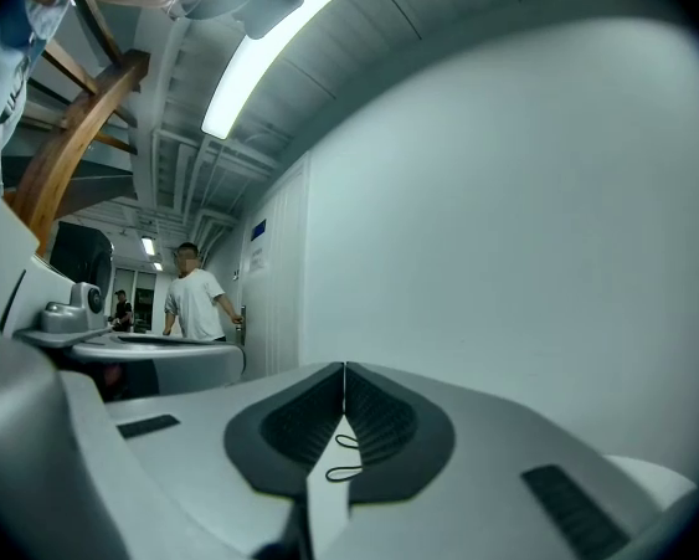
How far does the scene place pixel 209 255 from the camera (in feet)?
7.038

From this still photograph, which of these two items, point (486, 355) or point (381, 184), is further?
point (381, 184)

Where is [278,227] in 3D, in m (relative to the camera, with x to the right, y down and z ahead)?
(-0.403, -0.295, 1.001)

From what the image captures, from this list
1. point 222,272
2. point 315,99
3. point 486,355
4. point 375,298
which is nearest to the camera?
point 486,355

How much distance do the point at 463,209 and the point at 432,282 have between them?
8.15 inches

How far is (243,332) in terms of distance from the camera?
1142 millimetres

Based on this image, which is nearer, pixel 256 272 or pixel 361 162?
pixel 361 162

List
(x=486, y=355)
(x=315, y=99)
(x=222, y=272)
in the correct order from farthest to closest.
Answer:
(x=222, y=272) > (x=315, y=99) > (x=486, y=355)

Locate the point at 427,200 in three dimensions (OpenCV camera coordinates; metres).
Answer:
(0.224, -0.225, 0.487)

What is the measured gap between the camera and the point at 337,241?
0.694 metres

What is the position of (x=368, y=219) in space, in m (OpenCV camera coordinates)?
(0.064, -0.207, 0.616)

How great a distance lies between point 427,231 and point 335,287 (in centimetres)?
36.1

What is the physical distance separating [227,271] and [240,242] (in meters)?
0.326

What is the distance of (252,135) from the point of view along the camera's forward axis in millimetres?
1048

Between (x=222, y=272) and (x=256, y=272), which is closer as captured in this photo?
(x=256, y=272)

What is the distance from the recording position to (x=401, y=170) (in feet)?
1.805

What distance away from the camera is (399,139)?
1.870ft

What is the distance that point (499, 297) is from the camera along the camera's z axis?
1.158 ft

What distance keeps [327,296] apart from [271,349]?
491 millimetres

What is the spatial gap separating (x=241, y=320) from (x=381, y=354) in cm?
102.6

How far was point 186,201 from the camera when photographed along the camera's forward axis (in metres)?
1.243

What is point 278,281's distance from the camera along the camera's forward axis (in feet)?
3.028

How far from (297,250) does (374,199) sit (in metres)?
0.433
